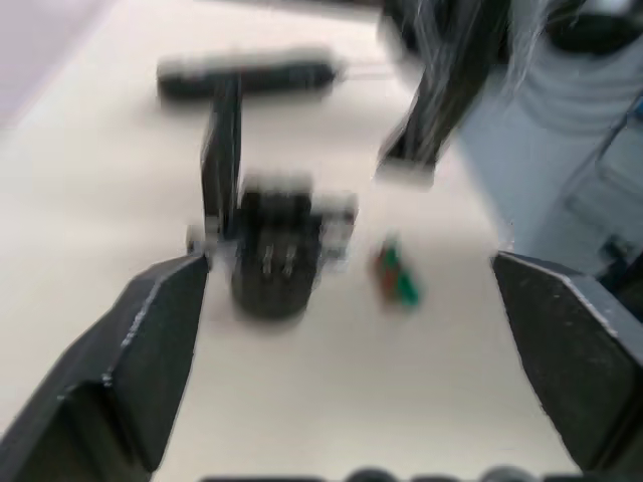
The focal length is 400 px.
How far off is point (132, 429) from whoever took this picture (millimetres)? 61
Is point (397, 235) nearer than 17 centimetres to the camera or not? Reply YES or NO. NO.
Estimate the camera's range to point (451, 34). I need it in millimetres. 102
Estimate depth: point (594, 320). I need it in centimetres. 7
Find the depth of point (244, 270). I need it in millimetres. 202
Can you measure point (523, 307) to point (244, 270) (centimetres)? 14
